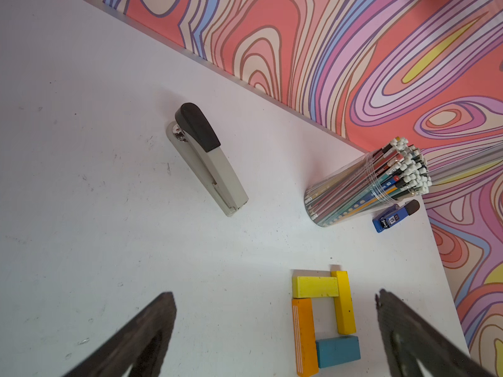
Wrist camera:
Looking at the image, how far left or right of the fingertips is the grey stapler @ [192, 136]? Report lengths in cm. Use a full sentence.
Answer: In the left-right direction, the grey stapler @ [192, 136] is displaced from the claw by 10.4 cm to the left.
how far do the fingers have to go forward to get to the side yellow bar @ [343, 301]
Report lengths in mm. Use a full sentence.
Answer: The remaining forward travel before the fingers are even with the side yellow bar @ [343, 301] is 171 mm.
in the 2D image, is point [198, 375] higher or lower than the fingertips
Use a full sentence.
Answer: In the 2D image, point [198, 375] appears lower than the fingertips.
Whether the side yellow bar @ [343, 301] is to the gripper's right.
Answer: Yes
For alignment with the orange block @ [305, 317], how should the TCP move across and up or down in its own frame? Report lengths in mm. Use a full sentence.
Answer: The sideways and vertical offset from the gripper's axis to the orange block @ [305, 317] is 45 mm to the right and 210 mm down.
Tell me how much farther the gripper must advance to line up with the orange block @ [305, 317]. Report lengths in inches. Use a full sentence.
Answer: The axial distance from the jaws to the orange block @ [305, 317] is 5.1 in.
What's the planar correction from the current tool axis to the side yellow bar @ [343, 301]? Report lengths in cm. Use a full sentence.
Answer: To center the side yellow bar @ [343, 301] on the tool axis, the gripper moves 11.5 cm to the right and 23.5 cm down.
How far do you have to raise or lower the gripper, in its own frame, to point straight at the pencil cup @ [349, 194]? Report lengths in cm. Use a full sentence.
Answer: The up/down offset of the pencil cup @ [349, 194] from the tool axis, in the gripper's own frame, is 7.2 cm down.
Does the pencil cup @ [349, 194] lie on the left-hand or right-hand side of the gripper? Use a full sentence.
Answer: In this image, the pencil cup @ [349, 194] sits on the gripper's right.
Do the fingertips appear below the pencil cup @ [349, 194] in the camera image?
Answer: Yes.
